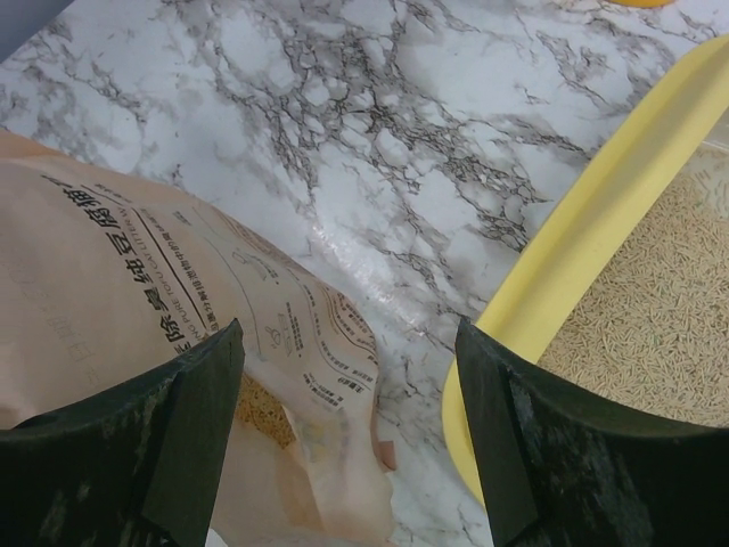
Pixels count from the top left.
Question: camera to the surface at (287, 225) distance pls
[centimetres]
Answer: 38.9 cm.

Question: Looking at this photo, what's the depth of the surface at (584, 161) in centimetres?
Answer: 36.9 cm.

Question: What's the distance from my viewpoint to the surface at (498, 418) in centimetres?
Answer: 10.3 cm.

Question: Quick one: depth of the surface at (525, 187) in centimetres?
Answer: 37.0 cm.

Question: What's the distance to the surface at (81, 137) from the camera position in centimetres?
Answer: 43.8 cm.

Question: what is distance of the surface at (175, 445) to the camera
[centimetres]
Answer: 9.7 cm.

